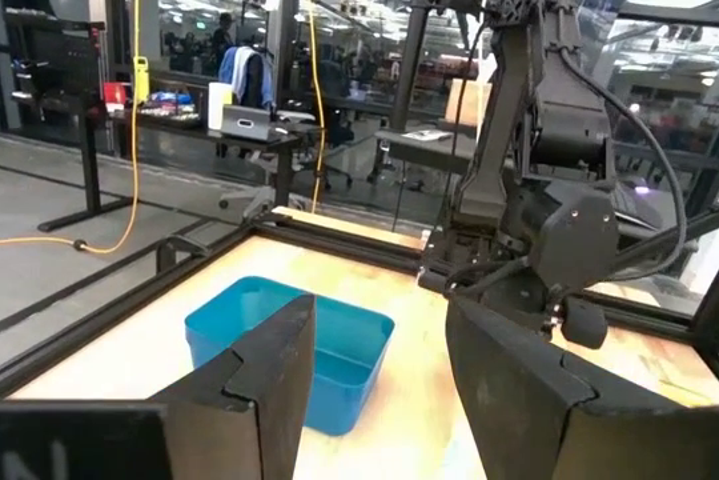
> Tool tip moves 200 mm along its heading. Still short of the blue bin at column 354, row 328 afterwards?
Yes
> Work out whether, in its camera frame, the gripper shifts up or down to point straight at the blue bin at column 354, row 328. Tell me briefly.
Move the hand down.
